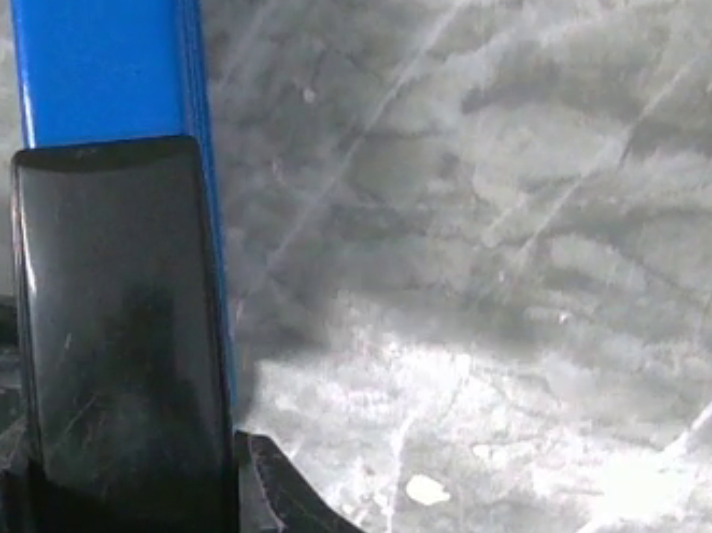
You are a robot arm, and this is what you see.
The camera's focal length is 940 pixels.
How far does the spot at 63,488 lie from the point of view of this shot? [inches] Just the number.

4.6

Which is at a greater distance from the camera, the spot at 321,119 or the spot at 123,323?

spot at 321,119

Not the pixel distance, the real one: how far is the spot at 63,488 from the spot at 594,108? [inches] Just the number.

4.1

